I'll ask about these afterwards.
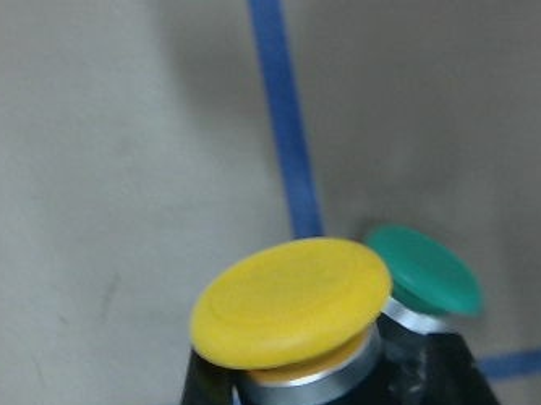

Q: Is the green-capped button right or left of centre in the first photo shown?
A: Right
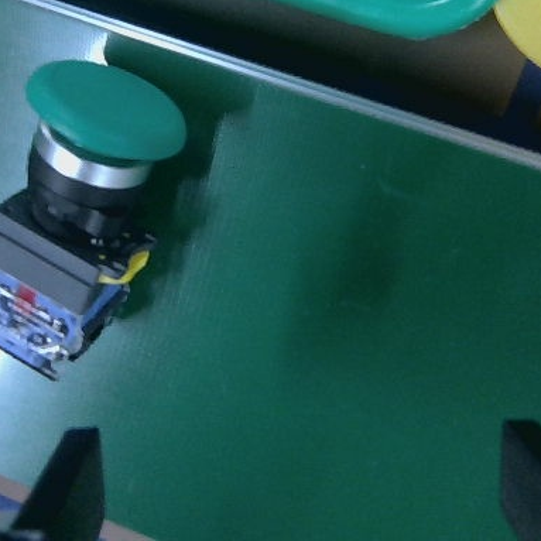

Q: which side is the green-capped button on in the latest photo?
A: Left
